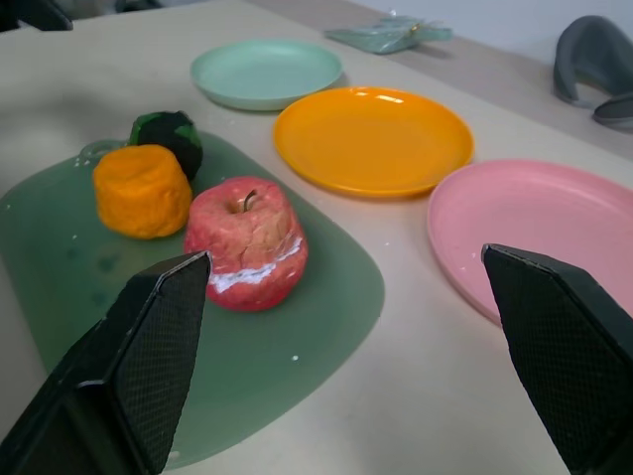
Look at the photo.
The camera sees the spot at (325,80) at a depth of 51 cm.
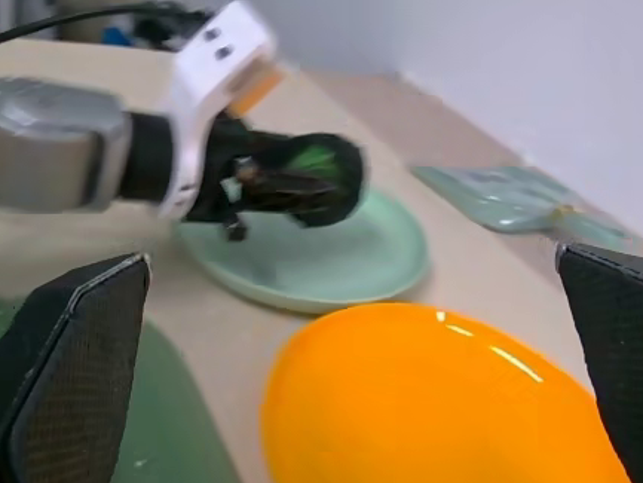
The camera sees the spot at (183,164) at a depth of 30 cm.
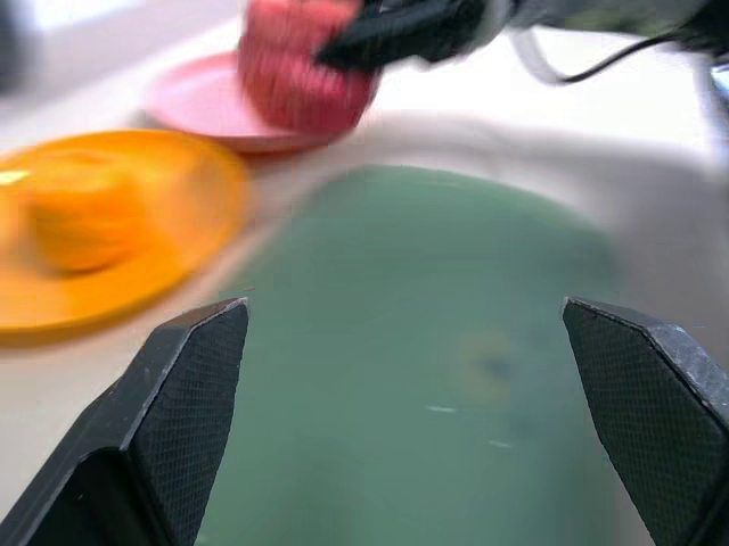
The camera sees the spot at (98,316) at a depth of 23 cm.
